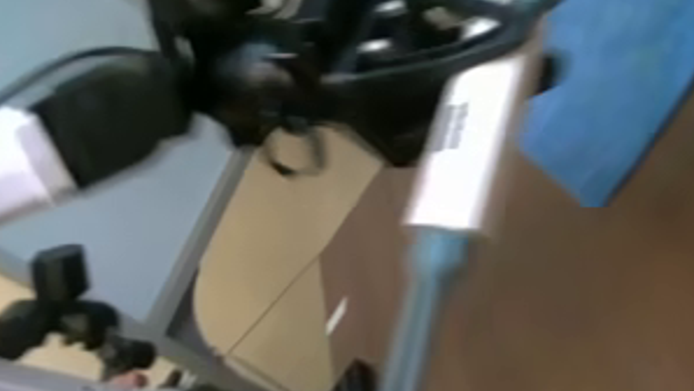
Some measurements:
Question: what depth is the surface at x=5, y=17 at
(1) 3309 millimeters (2) 1543 millimeters (3) 719 millimeters
Answer: 2

Question: what is distance between the surface at x=5, y=17 and the surface at x=436, y=205
(1) 1035 millimeters (2) 1501 millimeters
Answer: 2

Question: farther from camera: the surface at x=436, y=205 or the surface at x=636, y=373?
(1) the surface at x=636, y=373 (2) the surface at x=436, y=205
Answer: 1

Question: I want to know how far the surface at x=164, y=278 is from the camera.
(1) 1530 millimeters (2) 2799 millimeters (3) 836 millimeters (4) 457 millimeters
Answer: 1

Question: Kindly provide the distance between the surface at x=443, y=268 and the surface at x=266, y=340.
(1) 4527 millimeters (2) 1333 millimeters (3) 2457 millimeters (4) 723 millimeters
Answer: 2

Question: How far off is the surface at x=641, y=257 from whoever took this picture?
(1) 786 millimeters (2) 464 millimeters (3) 162 millimeters (4) 274 millimeters
Answer: 2

